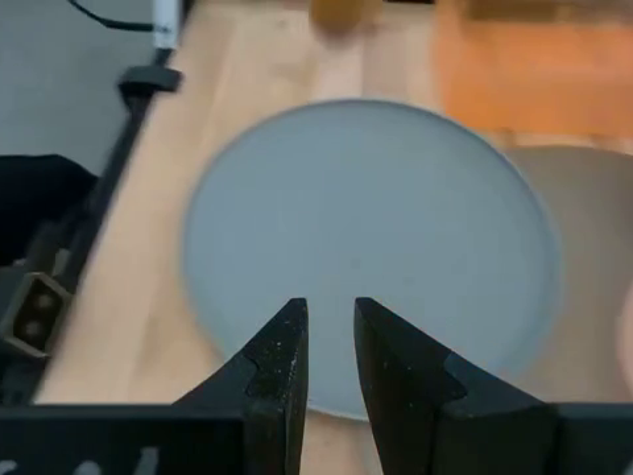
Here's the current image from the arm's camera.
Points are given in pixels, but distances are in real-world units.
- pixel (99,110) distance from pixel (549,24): 154.6 centimeters
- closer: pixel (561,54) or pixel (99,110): pixel (561,54)
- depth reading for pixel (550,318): 28.3 centimeters
